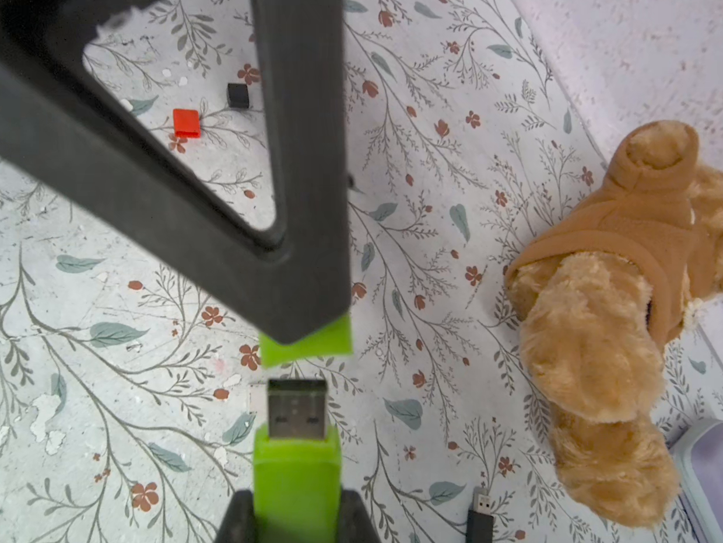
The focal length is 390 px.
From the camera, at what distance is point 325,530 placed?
0.274 feet

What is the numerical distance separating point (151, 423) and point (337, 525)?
178mm

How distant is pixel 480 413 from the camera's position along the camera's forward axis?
0.324 metres

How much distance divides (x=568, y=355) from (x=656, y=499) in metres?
0.114

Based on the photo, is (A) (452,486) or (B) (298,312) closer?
(B) (298,312)

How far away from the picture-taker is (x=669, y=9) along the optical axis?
0.426m

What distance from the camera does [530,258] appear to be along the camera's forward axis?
33.6cm

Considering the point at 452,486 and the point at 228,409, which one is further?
the point at 452,486

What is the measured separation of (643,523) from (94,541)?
1.079ft

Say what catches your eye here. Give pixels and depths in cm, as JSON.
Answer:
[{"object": "red cap", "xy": [186, 122], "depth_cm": 25.5}, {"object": "lime-green usb drive", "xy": [296, 506], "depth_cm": 8.1}, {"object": "bare metal plug", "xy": [296, 407], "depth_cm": 8.1}, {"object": "green cover", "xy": [306, 342], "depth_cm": 6.9}]

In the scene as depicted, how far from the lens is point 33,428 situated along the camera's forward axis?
0.594 ft

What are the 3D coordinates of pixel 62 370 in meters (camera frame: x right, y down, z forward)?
(-0.169, 0.052, 0.193)

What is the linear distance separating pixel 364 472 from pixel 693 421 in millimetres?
370

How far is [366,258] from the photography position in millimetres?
307

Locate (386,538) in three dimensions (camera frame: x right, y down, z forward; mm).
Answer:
(16, 169, 263)

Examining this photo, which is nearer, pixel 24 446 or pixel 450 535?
pixel 24 446

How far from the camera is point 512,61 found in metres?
0.444

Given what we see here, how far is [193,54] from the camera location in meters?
0.276
